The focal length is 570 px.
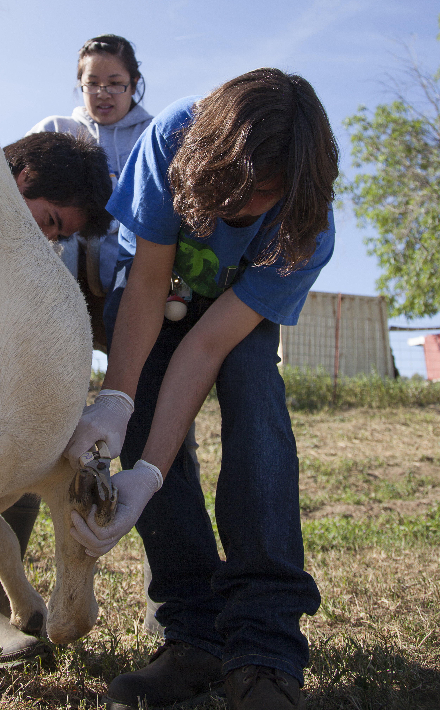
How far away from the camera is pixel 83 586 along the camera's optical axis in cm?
154

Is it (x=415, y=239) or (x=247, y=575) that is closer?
(x=247, y=575)

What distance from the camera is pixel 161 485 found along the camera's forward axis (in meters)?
1.70

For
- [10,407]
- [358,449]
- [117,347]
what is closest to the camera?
[10,407]

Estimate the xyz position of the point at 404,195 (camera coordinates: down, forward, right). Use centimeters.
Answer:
(-333, 1185, 384)

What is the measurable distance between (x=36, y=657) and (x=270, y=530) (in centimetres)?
89

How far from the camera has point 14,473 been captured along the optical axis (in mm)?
1269

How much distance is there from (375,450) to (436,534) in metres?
3.19

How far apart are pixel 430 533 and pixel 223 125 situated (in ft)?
9.28

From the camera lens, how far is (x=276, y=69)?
5.37ft

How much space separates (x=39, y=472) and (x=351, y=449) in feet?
18.5

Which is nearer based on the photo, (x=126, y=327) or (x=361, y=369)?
(x=126, y=327)

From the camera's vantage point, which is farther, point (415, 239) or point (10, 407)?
point (415, 239)

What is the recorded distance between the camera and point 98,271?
2.38 meters

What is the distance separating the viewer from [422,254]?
11.2 meters

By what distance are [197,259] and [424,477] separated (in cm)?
420

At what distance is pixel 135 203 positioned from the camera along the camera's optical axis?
1832 mm

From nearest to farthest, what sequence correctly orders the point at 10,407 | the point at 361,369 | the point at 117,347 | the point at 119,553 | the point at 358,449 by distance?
1. the point at 10,407
2. the point at 117,347
3. the point at 119,553
4. the point at 358,449
5. the point at 361,369

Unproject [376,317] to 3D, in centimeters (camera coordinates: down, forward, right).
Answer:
(-77, 1162, 318)

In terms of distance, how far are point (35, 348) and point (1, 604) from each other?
4.27 ft

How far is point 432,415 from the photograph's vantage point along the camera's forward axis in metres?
8.45

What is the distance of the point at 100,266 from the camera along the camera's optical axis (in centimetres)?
238

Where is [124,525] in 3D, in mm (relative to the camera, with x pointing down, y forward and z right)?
(423, 1412, -236)
